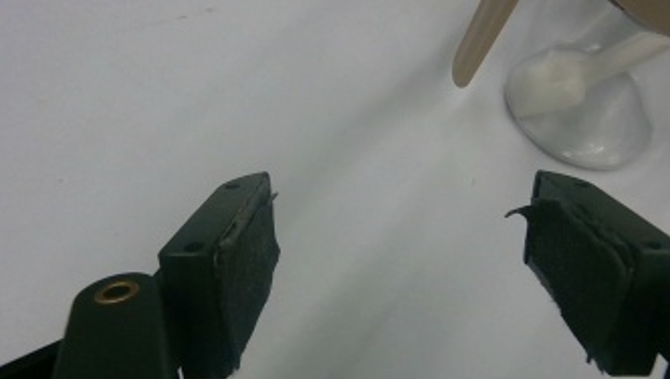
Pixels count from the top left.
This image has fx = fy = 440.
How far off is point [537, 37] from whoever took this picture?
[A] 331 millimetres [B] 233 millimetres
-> [B] 233 millimetres
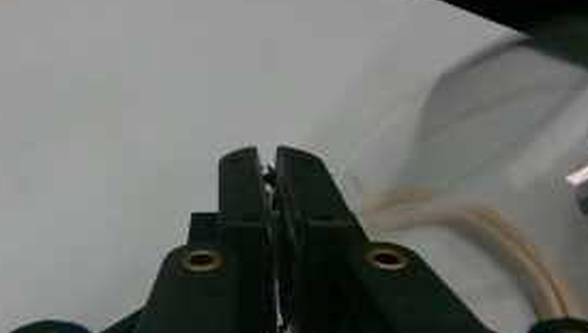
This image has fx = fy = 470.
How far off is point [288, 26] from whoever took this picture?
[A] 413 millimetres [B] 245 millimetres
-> [A] 413 millimetres
